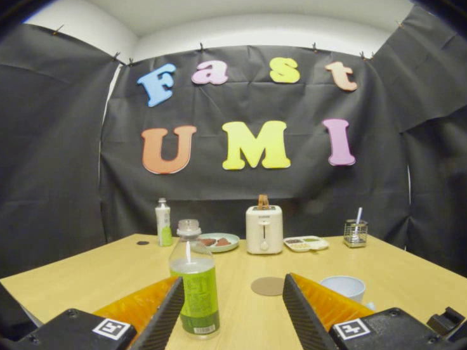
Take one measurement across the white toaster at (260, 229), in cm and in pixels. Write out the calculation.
Real size ~ 11.8 cm
Edges: (246, 229), (282, 229)
Apparent size = 282 - 246 = 36 px
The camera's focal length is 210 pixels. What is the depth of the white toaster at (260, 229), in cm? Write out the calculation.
Distance from the camera = focal length * real size / apparent size = 210 * 11.8 / 36 = 68.8 cm
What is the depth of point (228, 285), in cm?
41.9
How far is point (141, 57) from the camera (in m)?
1.005
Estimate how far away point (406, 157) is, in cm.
85.3
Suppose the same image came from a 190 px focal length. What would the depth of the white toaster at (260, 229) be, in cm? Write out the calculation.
Distance from the camera = focal length * real size / apparent size = 190 * 11.8 / 36 = 62.3 cm
